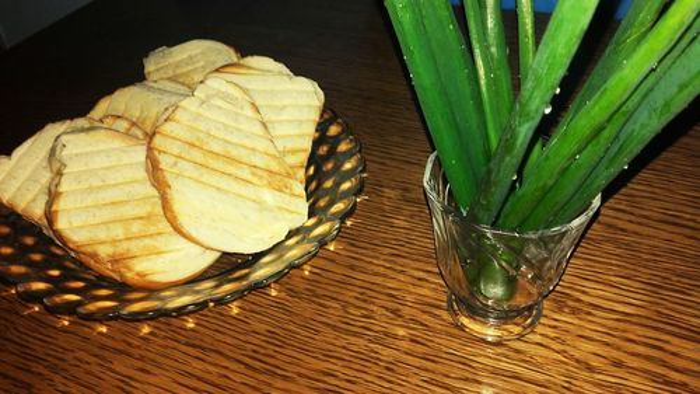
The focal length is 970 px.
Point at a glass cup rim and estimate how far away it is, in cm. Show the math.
Pixel: (494, 230)
Opposite edges: (423, 188), (583, 225)
Size in the image = √((583 − 423)² + (225 − 188)²) = 164 px
Physical size ≈ 7.0 cm
Depth = focal length × physical size ÷ size in the image = 970 × 7.0 ÷ 164 = 41.4 cm
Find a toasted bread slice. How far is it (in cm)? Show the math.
Pixel: (224, 173)
Opposite edges: (184, 100), (266, 247)
Size in the image = √((266 − 184)² + (247 − 100)²) = 168 px
Physical size ≈ 8.4 cm
Depth = focal length × physical size ÷ size in the image = 970 × 8.4 ÷ 168 = 48.5 cm
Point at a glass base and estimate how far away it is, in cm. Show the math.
Pixel: (493, 321)
Opposite edges: (450, 314), (536, 324)
Size in the image = √((536 − 450)² + (324 − 314)²) = 87 px
Physical size ≈ 4.1 cm
Depth = focal length × physical size ÷ size in the image = 970 × 4.1 ÷ 87 = 45.7 cm
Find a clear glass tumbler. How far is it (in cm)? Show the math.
Pixel: (496, 264)
Opposite edges: (423, 185), (541, 303)
Size in the image = √((541 − 423)² + (303 − 185)²) = 167 px
Physical size ≈ 7.5 cm
Depth = focal length × physical size ÷ size in the image = 970 × 7.5 ÷ 167 = 43.6 cm
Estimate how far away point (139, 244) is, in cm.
46.8
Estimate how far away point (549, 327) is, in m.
0.456
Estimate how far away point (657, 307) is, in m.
0.462
